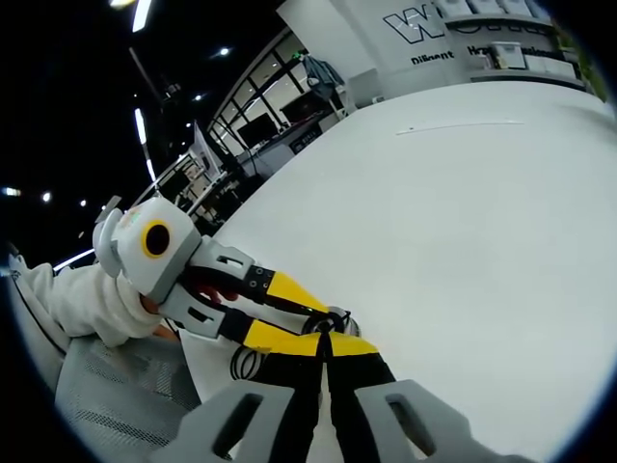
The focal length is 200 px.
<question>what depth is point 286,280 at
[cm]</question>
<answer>~15.5 cm</answer>
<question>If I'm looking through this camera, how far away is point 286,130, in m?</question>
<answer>~2.293 m</answer>
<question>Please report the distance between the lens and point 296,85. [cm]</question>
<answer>~283.0 cm</answer>
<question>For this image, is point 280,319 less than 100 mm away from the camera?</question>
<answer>no</answer>
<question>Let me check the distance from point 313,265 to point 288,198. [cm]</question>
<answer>~24.1 cm</answer>
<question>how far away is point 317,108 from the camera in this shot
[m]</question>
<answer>~2.175 m</answer>
